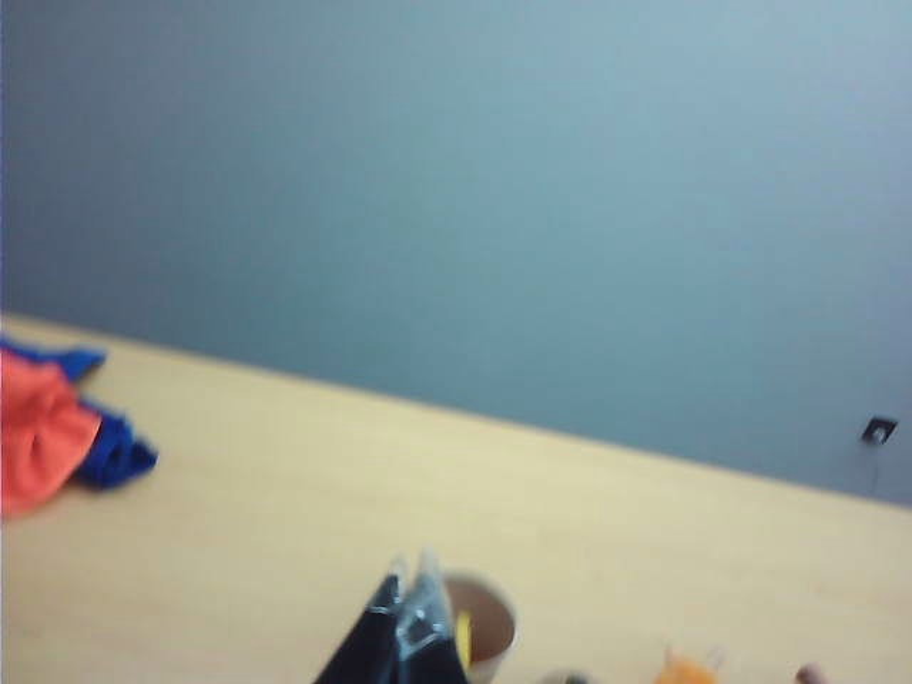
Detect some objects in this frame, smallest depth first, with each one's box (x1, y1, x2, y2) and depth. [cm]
1. brown cup: [443, 573, 517, 684], 44.6 cm
2. orange cloth: [0, 351, 101, 517], 56.1 cm
3. blue cloth: [74, 402, 157, 489], 57.3 cm
4. yellow object: [1, 315, 912, 684], 60.3 cm
5. blue cloth: [0, 338, 105, 382], 67.8 cm

